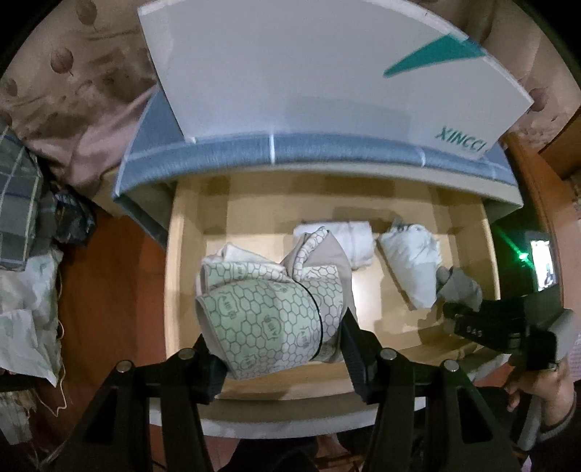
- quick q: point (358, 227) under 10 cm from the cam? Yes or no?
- no
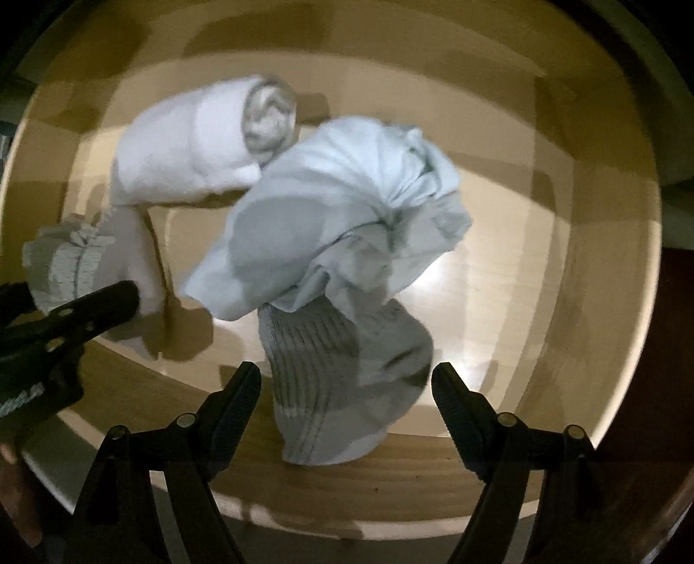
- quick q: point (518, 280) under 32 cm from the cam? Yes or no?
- yes
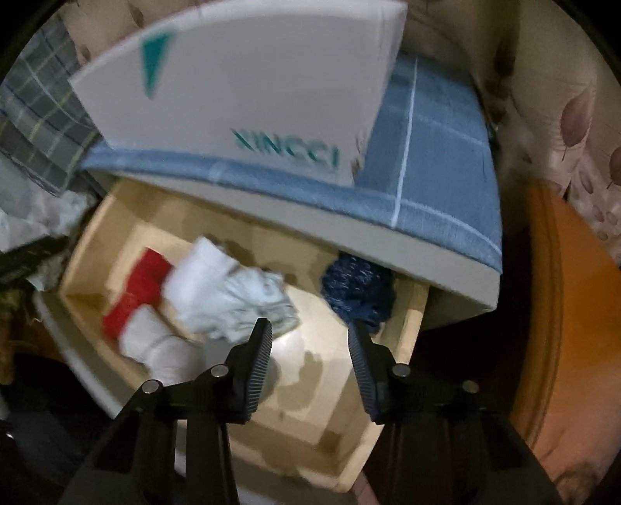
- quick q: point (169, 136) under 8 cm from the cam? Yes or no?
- no
